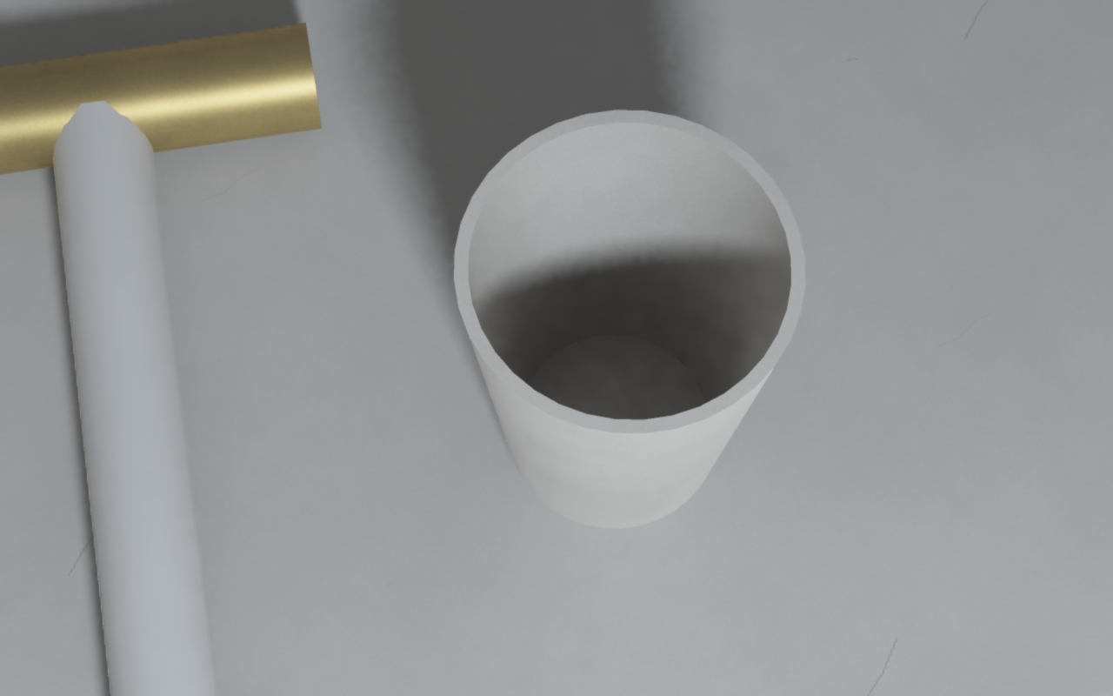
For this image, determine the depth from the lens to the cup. About 63.3 centimeters.
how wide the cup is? About 7.3 centimeters.
